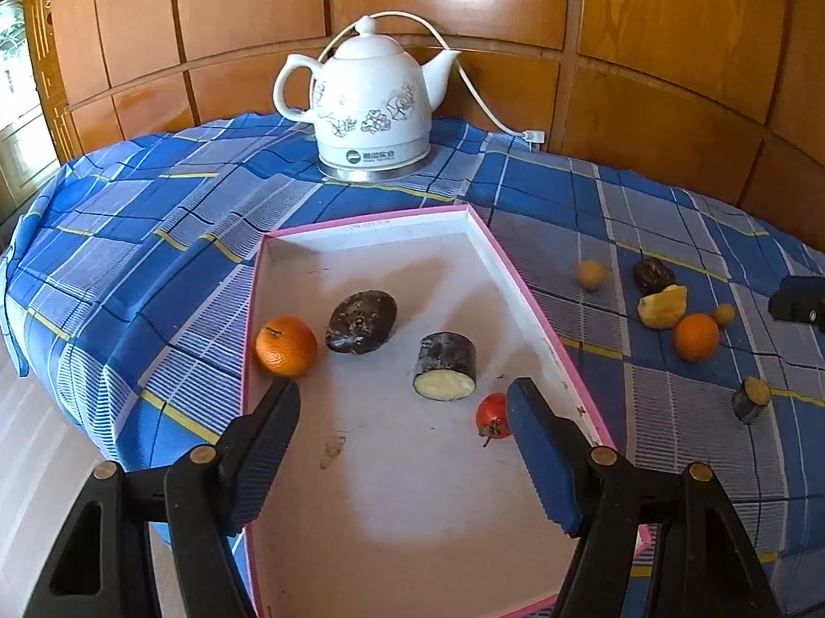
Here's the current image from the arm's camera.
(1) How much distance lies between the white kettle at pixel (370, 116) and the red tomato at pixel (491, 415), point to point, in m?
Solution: Somewhere around 0.331 m.
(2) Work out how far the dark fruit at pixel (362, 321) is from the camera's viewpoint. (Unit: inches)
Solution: Estimated at 8.7 in.
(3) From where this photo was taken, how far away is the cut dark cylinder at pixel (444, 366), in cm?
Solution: Roughly 19.0 cm.
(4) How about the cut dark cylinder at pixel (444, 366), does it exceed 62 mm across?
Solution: no
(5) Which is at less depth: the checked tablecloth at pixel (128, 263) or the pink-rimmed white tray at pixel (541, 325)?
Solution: Going with the pink-rimmed white tray.
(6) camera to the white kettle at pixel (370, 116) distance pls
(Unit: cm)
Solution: Roughly 37.3 cm.
